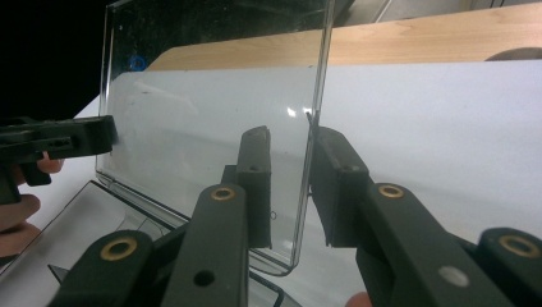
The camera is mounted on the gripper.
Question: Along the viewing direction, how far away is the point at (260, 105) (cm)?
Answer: Approximately 10.7 cm.

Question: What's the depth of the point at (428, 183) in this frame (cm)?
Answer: Approximately 14.6 cm.

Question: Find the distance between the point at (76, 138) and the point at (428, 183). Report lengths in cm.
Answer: Approximately 22.0 cm.

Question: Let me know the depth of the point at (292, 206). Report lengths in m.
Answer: Approximately 0.096 m.

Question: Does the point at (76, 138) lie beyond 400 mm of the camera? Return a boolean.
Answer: False

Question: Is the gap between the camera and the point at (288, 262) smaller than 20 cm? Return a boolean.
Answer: True

